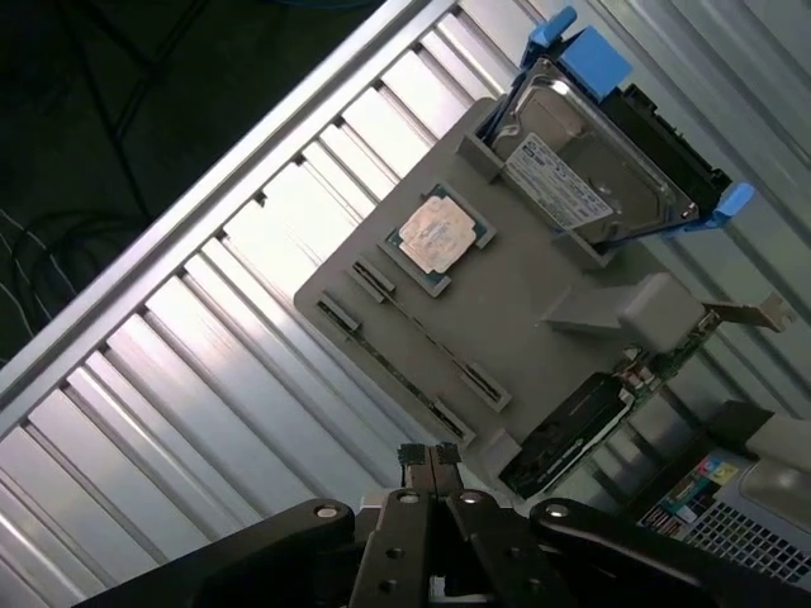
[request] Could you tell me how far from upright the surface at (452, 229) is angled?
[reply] Roughly 88 degrees
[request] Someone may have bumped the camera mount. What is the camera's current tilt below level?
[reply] Roughly 88 degrees
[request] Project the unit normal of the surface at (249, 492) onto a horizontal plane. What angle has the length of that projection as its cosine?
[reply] Roughly 90 degrees
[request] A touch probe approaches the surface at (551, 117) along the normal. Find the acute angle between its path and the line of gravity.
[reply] Roughly 88 degrees
